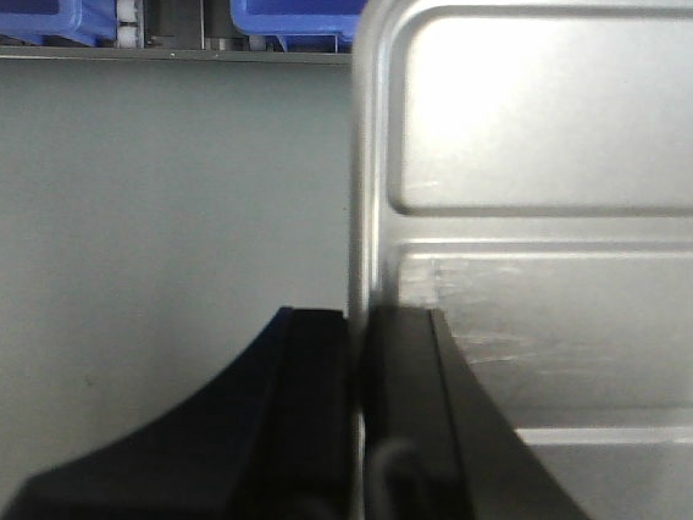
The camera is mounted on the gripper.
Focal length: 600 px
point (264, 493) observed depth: 7.0 centimetres.
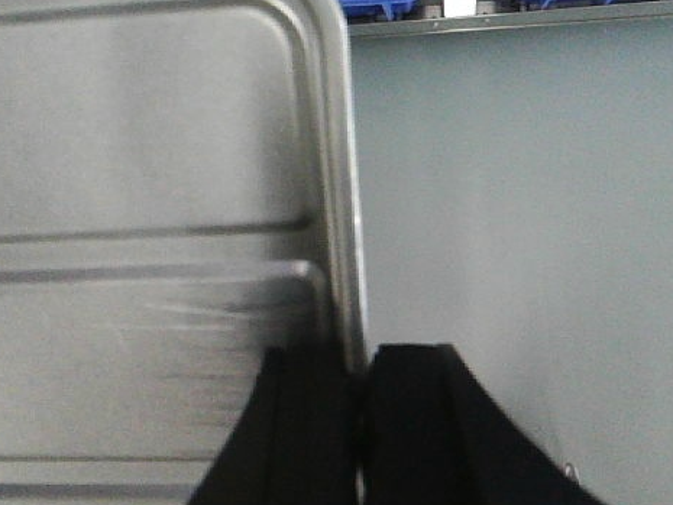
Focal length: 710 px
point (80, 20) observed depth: 12.1 centimetres.
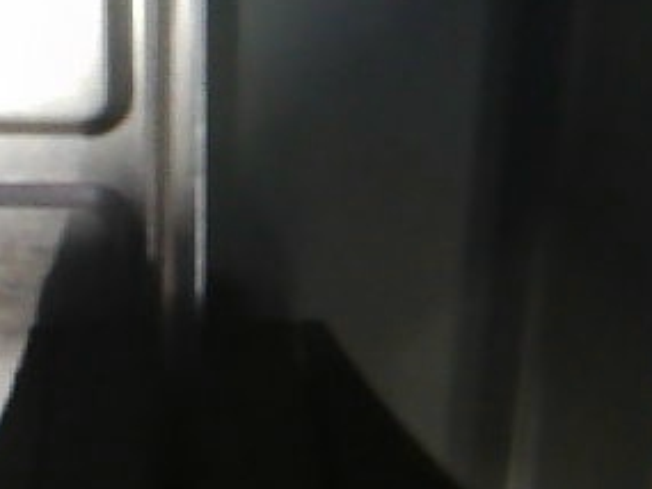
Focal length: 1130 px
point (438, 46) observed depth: 12.3 centimetres.
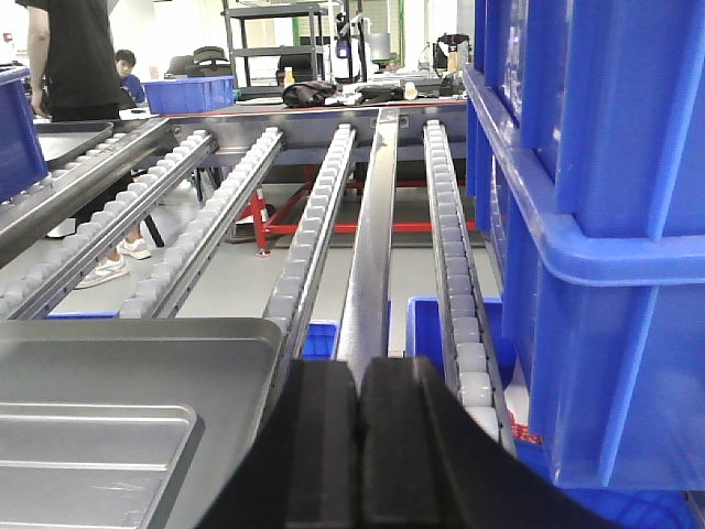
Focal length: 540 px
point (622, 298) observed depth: 25.1 centimetres.
